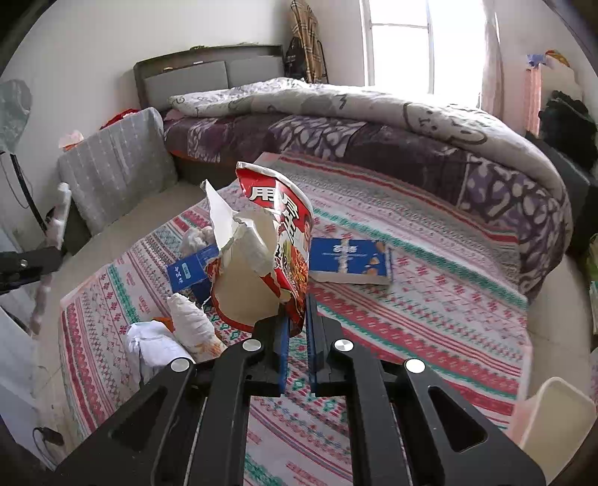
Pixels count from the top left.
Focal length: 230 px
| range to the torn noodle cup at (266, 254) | 0.094 m. |
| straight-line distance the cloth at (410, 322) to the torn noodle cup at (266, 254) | 0.200 m. |
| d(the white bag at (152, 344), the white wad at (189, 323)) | 0.039 m. |
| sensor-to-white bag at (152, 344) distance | 0.149 m. |
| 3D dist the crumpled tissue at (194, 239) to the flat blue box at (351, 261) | 0.216 m. |
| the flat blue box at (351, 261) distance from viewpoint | 0.268 m. |
